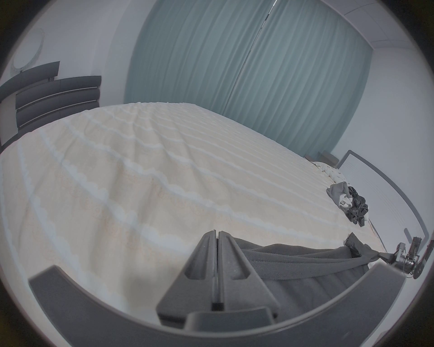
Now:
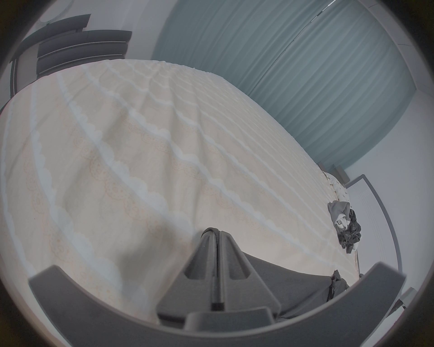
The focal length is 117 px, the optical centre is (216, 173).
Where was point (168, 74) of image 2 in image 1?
[147, 115]
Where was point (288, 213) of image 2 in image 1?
[293, 214]
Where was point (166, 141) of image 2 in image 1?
[168, 184]
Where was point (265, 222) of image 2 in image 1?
[276, 229]
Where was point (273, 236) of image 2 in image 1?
[287, 239]
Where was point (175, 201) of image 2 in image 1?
[195, 237]
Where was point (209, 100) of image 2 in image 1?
[191, 132]
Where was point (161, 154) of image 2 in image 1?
[168, 198]
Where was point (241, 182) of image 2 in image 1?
[244, 201]
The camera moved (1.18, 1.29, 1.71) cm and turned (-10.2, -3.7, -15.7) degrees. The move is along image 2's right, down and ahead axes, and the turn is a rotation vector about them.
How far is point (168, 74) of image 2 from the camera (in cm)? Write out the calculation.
Same point in image 1: (147, 115)
Lens distortion: too large to triangulate
Depth by eye ~ 32.9 cm
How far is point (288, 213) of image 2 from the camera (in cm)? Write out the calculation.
Same point in image 1: (293, 214)
Lens distortion: too large to triangulate
Depth by eye ~ 22.2 cm
